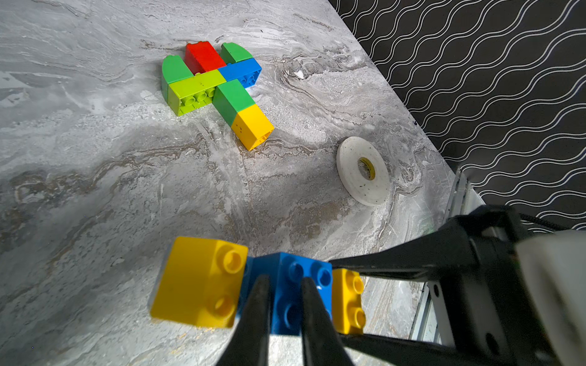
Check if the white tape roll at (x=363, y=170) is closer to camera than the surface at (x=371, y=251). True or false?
False
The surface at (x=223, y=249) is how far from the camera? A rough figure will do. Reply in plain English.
Roughly 10 cm.
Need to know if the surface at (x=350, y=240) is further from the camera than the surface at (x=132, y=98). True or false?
True
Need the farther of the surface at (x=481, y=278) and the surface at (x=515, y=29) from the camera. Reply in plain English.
The surface at (x=515, y=29) is further away.
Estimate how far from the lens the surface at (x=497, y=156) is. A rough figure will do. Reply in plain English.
The depth is 53 cm.
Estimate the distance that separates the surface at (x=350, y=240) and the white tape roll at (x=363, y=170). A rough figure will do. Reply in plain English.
Estimated: 13 cm.
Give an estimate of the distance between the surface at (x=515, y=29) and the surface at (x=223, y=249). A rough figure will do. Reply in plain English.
Around 65 cm, point to point.
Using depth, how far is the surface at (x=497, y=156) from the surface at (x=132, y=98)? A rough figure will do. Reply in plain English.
roughly 75 cm
